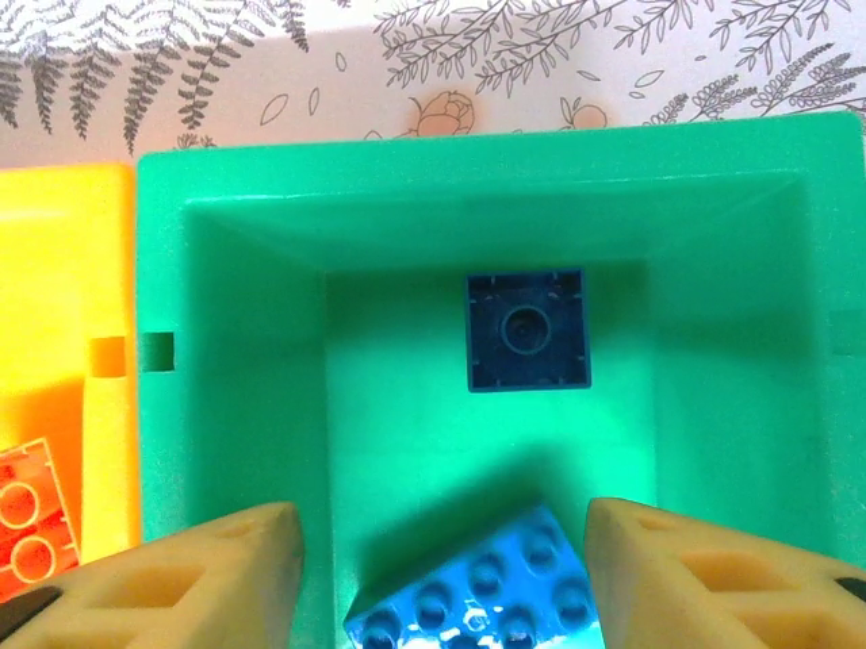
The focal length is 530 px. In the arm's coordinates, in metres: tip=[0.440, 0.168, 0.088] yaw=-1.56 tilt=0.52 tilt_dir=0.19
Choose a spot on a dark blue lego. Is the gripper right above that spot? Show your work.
Dark blue lego: pixel (528, 329)
Going straight down, the gripper lands at: (464, 459)
Offset right in the image ≈ 0.019 m
Offset up in the image ≈ 0.037 m
Image right, in the arm's axes = (cos(yaw), sin(yaw)) = (cos(-1.56), sin(-1.56)) = (0.011, -1.000)
Image up, in the arm's axes = (-sin(yaw), cos(yaw)) = (1.000, 0.011)
Move = offset right × image right + offset up × image up = 0.019 × (0.011, -1.000) + 0.037 × (1.000, 0.011) = (0.037, -0.019) m
Target = tip + move = (0.440, 0.168) + (0.037, -0.019) = (0.477, 0.149) m
Distance to move = √(0.037² + (-0.019)²) = 0.042 m
Lined up (within 0.02 m)? 0.042 ≥ 0.02, so no
